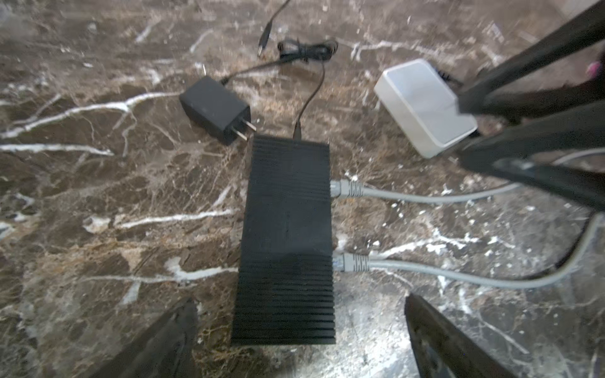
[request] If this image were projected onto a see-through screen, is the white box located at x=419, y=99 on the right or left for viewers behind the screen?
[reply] Left
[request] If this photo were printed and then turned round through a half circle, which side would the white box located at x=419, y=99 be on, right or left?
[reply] Left
